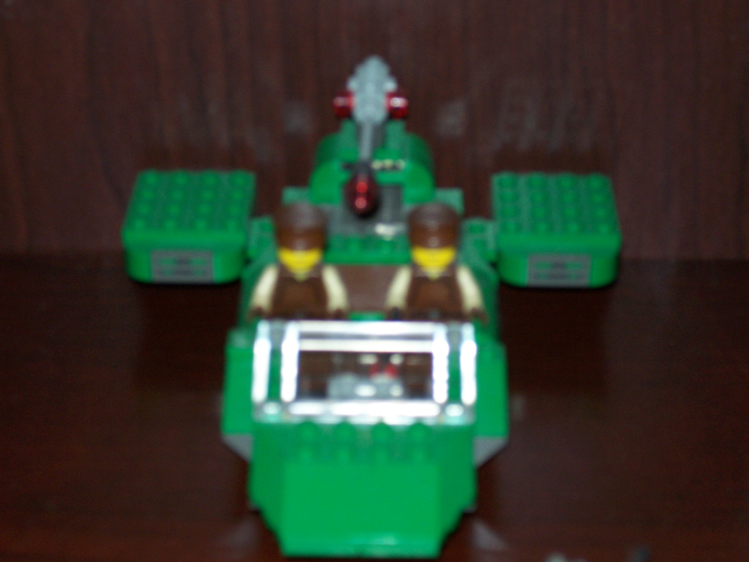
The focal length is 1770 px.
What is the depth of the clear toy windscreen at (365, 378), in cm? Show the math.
Opposite edges: (252, 372), (475, 372)
True size ≈ 4.9 cm
Apparent size = 475 − 252 = 223 px
Distance from the camera = focal length × true size / apparent size = 1770 × 4.9 / 223 = 38.9 cm
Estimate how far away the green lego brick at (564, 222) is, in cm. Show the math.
Opposite edges: (496, 229), (620, 230)
True size ≈ 3.3 cm
Apparent size = √((620 − 496)² + (230 − 229)²) = 124 px
Distance from the camera = focal length × true size / apparent size = 1770 × 3.3 / 124 = 47.1 cm
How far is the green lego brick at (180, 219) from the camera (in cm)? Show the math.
Opposite edges: (122, 226), (248, 226)
True size ≈ 3.4 cm
Apparent size = 248 − 122 = 126 px
Distance from the camera = focal length × true size / apparent size = 1770 × 3.4 / 126 = 47.8 cm
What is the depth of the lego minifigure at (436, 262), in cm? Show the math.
Opposite edges: (435, 202), (435, 320)
True size ≈ 2.8 cm
Apparent size = 320 − 202 = 118 px
Distance from the camera = focal length × true size / apparent size = 1770 × 2.8 / 118 = 42.0 cm
